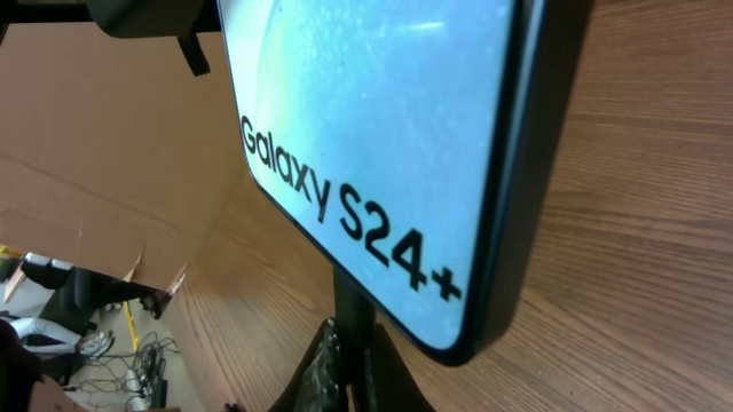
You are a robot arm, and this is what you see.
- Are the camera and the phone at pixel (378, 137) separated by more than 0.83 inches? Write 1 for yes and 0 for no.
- 1
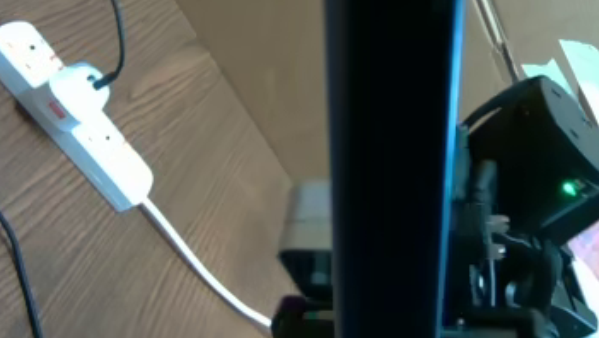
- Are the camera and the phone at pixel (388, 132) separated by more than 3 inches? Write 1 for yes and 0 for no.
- 0
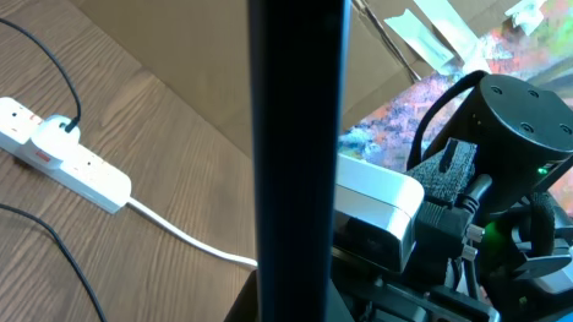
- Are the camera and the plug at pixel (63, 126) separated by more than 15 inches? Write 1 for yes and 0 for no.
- 1
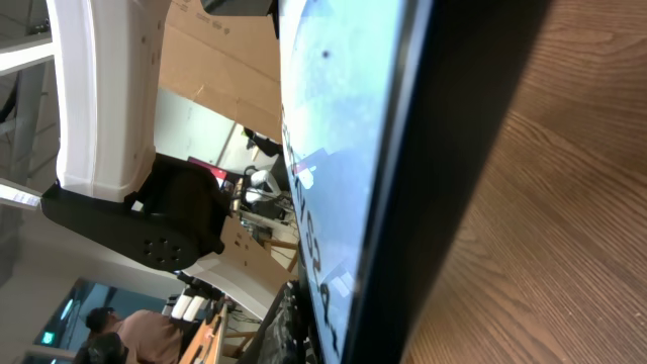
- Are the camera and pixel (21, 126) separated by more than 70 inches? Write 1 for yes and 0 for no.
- 1
